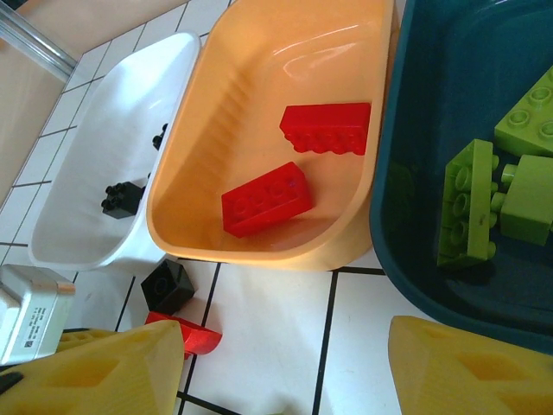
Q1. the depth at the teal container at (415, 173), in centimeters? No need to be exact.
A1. 19cm

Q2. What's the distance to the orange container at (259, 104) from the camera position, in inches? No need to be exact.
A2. 13in

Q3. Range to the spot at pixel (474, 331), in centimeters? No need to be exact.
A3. 12cm

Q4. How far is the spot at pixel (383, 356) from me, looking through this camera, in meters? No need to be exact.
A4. 0.19m

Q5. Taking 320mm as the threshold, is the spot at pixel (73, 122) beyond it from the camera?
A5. yes

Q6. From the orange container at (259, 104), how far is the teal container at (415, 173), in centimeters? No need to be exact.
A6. 18cm

